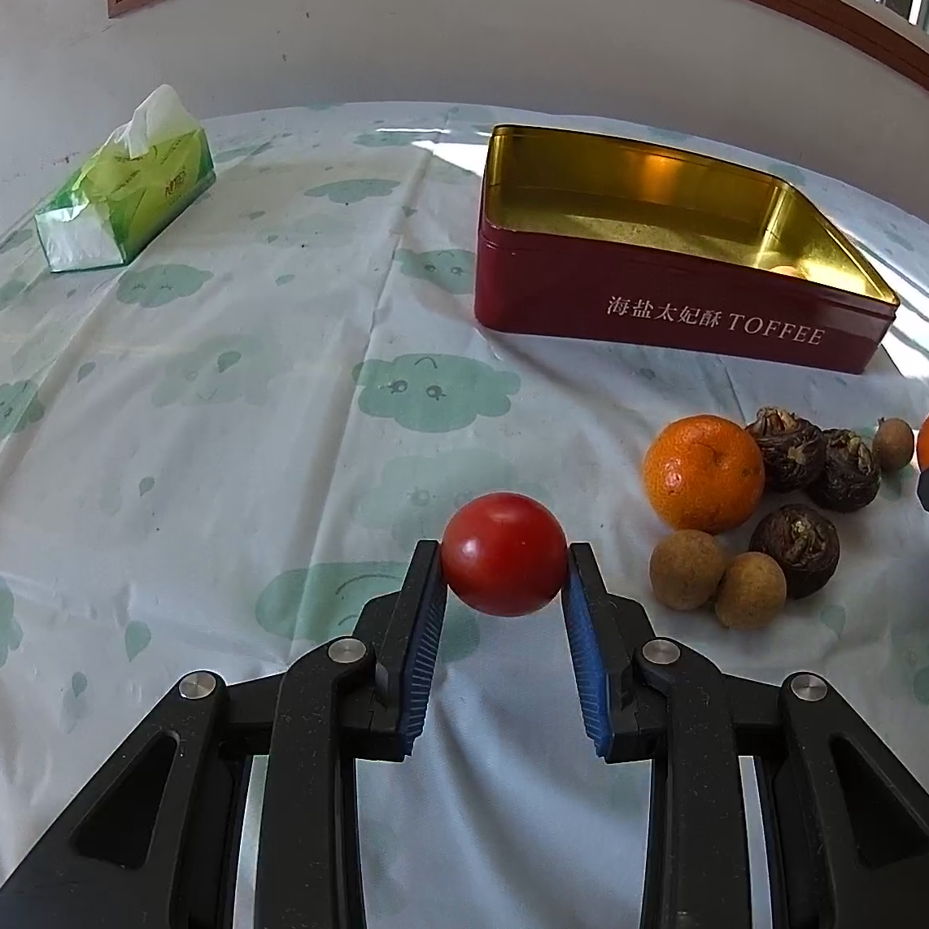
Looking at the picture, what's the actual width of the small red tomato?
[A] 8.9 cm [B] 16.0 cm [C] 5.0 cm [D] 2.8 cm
D
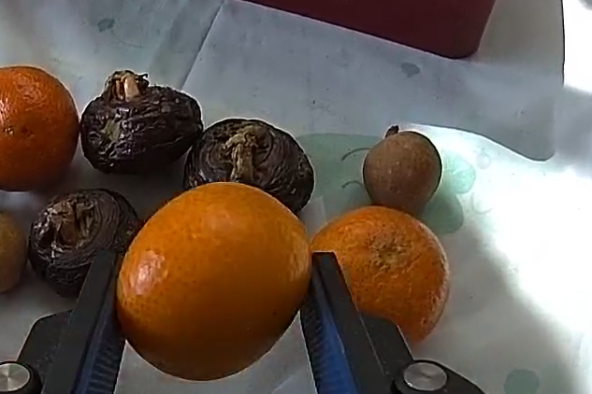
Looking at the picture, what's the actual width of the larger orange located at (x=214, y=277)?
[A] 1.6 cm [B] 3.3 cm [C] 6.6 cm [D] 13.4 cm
B
